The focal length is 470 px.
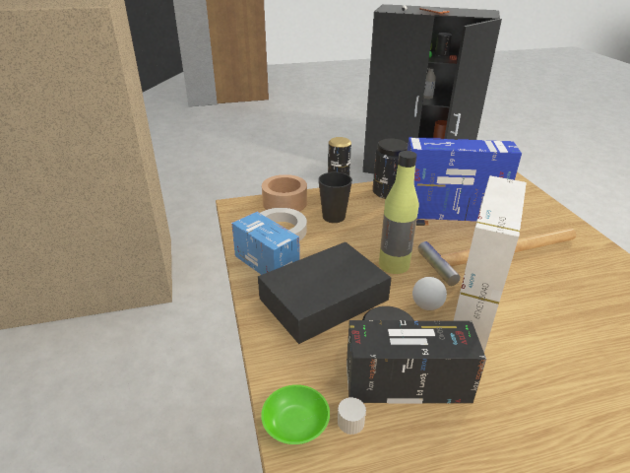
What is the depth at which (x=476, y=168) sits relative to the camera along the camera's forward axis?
98.5 centimetres

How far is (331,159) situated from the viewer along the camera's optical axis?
109.5cm

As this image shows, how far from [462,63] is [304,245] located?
1.670 meters

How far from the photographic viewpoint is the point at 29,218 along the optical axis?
5.261 feet

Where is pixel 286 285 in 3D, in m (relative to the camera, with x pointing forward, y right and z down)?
(0.788, -0.047, 0.081)

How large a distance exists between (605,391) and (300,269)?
49.2cm

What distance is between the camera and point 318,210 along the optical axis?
1.091m

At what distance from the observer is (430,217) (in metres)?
1.058

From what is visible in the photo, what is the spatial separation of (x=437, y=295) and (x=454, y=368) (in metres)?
0.181

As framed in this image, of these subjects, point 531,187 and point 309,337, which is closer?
point 309,337

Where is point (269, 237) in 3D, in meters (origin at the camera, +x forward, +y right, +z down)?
(0.855, -0.083, 0.003)

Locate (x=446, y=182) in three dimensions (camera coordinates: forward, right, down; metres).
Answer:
(1.009, 0.279, -0.114)

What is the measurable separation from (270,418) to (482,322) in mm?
336

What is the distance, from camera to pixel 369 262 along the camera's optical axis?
84.1 centimetres

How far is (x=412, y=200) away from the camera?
821 millimetres

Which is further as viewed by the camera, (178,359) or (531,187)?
(178,359)

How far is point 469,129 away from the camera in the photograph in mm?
2540

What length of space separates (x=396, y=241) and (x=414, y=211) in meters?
0.067

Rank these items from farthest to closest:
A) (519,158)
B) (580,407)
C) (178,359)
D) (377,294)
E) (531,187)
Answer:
(178,359)
(531,187)
(519,158)
(377,294)
(580,407)

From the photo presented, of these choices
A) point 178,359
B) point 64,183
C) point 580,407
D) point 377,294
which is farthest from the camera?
point 178,359

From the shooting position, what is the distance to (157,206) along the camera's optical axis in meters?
1.866

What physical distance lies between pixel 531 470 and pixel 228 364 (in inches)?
49.42
